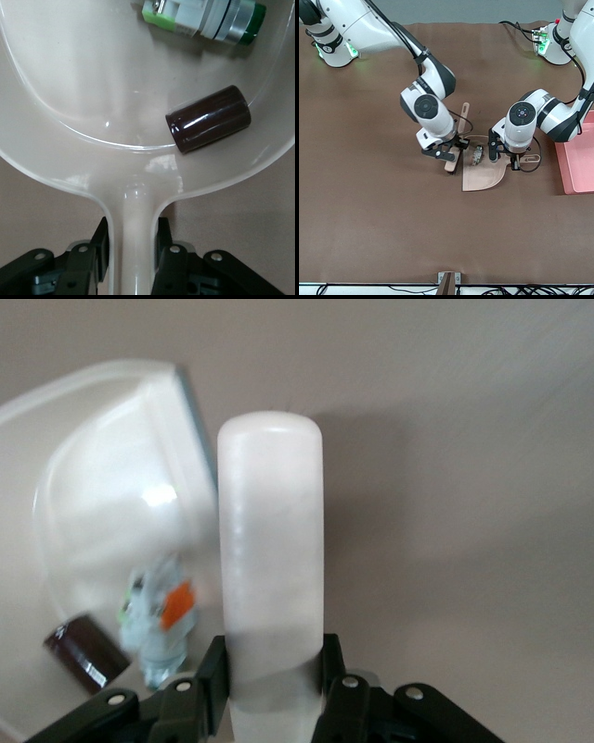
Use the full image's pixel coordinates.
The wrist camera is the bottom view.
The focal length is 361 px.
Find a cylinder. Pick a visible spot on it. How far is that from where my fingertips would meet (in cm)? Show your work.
Where the fingertips would meet: pixel (275, 653), depth ≈ 16.4 cm
Cylinder: pixel (83, 650), depth ≈ 25.3 cm
Forward = object depth - fingertip depth = 25.3 - 16.4 = 8.9 cm
Right of the fingertips ≈ -14.3 cm
Down from the fingertips ≈ 3.2 cm
Total distance = √(forward² + right² + down²) = √(8.9² + (-14.3)² + 3.2²) = 17.1 cm
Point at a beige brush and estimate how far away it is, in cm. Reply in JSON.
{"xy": [270, 541], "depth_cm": 13.1}
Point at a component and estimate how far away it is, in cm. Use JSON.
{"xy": [158, 618], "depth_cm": 22.1}
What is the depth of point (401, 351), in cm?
18.2
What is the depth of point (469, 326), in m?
0.17
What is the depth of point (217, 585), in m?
0.23
